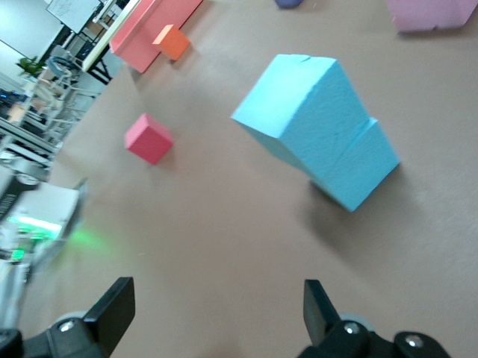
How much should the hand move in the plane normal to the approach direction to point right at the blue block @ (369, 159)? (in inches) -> 4.5in to the right / 2.7in up
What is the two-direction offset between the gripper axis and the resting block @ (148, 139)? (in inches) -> 6.0in to the left / 3.6in up
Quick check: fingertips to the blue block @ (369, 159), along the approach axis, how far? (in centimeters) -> 7.2cm
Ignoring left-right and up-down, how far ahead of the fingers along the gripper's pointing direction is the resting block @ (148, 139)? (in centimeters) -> 36.8cm
